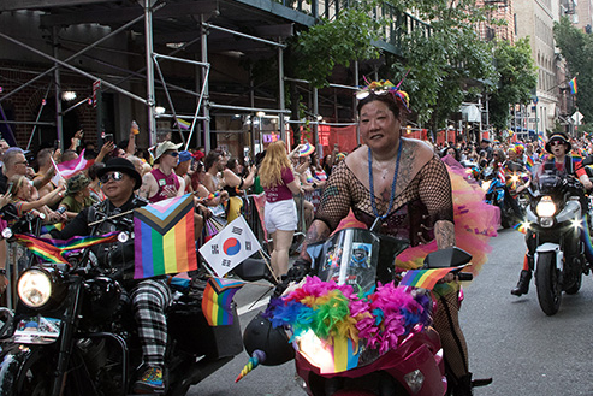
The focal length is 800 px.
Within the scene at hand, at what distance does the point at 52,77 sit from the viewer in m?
15.0

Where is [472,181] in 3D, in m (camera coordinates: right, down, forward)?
(1.14, -0.11, 5.18)

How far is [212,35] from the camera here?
18.7 m

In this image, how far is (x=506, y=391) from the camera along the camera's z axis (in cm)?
561

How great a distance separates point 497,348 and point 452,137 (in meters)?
32.9

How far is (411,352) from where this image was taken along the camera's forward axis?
3.46m

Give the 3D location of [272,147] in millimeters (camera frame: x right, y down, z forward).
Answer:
(-306, -643, 10194)

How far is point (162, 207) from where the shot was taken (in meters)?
5.08

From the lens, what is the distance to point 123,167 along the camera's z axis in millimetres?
5522

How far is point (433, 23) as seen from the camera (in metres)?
28.8

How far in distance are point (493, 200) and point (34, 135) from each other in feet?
31.0

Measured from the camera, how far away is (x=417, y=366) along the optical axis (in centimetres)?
350

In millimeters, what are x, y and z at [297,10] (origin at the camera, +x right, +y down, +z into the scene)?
(29, -4364, 18604)

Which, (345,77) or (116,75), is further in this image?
(345,77)

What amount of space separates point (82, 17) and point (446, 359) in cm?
1231

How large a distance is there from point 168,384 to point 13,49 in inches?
427

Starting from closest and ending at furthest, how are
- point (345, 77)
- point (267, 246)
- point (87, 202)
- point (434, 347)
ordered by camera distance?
1. point (434, 347)
2. point (87, 202)
3. point (267, 246)
4. point (345, 77)

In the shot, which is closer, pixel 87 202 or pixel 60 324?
pixel 60 324

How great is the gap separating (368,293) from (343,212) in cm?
110

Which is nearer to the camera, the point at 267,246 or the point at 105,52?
the point at 267,246

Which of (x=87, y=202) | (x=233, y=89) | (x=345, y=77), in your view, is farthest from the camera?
(x=345, y=77)

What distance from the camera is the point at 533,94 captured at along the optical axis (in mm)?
73085

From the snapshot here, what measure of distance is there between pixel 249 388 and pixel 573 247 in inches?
160
